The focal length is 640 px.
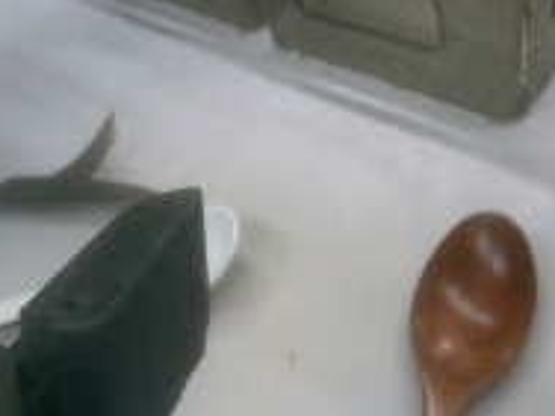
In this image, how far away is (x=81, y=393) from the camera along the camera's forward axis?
6.9 centimetres

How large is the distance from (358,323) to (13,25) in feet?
1.106

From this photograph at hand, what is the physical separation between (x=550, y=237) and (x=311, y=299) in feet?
0.311

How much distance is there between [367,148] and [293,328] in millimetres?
94

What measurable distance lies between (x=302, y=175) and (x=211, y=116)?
0.233 ft

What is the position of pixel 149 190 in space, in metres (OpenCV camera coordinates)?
(-0.058, -0.008, 0.307)

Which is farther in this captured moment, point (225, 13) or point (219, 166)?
point (225, 13)

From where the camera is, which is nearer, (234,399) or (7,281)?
(234,399)

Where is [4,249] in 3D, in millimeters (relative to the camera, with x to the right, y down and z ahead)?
(-122, 18, 310)

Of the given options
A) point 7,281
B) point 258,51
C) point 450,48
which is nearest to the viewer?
point 450,48

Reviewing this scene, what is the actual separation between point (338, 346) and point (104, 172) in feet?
0.518

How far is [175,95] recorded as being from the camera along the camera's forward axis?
1.158ft

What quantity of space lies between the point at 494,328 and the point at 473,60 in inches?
4.66

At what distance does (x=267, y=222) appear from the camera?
278mm

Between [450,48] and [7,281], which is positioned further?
[7,281]

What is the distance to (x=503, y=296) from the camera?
0.679 feet

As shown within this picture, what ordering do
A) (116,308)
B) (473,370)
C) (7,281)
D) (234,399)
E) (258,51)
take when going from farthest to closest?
(258,51) → (7,281) → (234,399) → (473,370) → (116,308)

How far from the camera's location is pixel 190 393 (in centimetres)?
23.6

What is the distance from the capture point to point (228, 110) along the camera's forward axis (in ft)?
1.092

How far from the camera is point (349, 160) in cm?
28.8

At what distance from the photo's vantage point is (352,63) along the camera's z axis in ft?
1.045

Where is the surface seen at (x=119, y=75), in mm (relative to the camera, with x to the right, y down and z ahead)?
(-89, -76, 378)

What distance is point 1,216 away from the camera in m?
0.325
